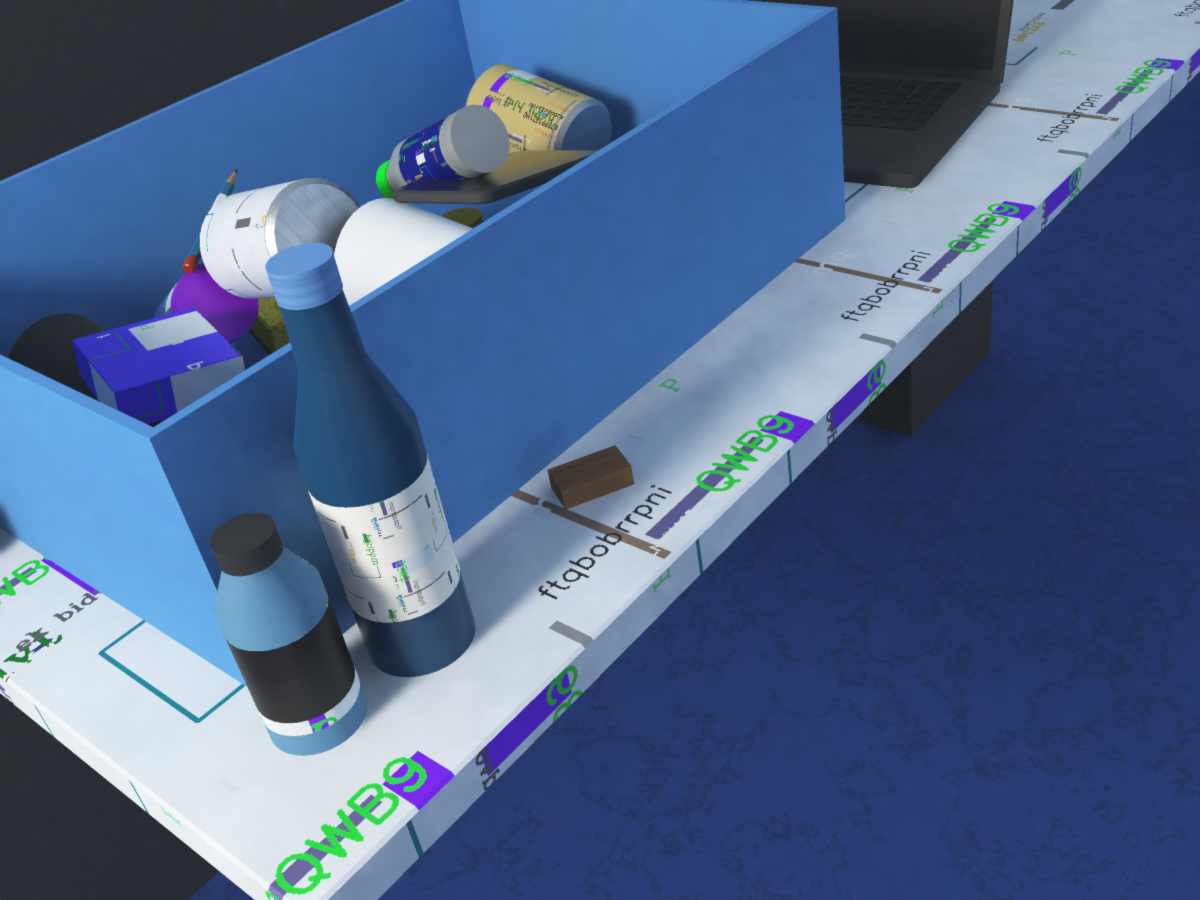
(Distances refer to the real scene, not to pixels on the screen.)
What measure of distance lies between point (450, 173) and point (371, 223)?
6.7cm

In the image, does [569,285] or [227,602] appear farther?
[569,285]

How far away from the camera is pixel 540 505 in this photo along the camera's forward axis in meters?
0.754

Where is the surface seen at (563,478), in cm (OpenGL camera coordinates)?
(-2.2, -1.7, -74.8)

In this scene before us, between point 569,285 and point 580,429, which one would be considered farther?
point 580,429

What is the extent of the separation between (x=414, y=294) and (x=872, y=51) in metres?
0.732

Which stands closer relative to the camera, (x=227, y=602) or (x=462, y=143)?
(x=227, y=602)

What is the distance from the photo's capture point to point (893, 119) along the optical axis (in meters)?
1.117

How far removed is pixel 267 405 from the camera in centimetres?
60.2

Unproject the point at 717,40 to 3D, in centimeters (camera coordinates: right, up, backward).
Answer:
(9.3, 32.3, -97.6)

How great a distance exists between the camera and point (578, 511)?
0.743 metres

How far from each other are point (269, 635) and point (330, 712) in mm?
61

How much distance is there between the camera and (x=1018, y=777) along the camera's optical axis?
159.2 centimetres

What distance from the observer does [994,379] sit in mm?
2311

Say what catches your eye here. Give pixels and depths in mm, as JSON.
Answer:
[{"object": "box", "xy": [156, 364], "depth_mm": 767}, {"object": "phone", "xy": [495, 182], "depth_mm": 791}]

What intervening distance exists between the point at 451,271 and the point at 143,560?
0.741 ft

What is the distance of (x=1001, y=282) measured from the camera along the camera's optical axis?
2589 mm

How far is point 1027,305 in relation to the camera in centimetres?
250.2
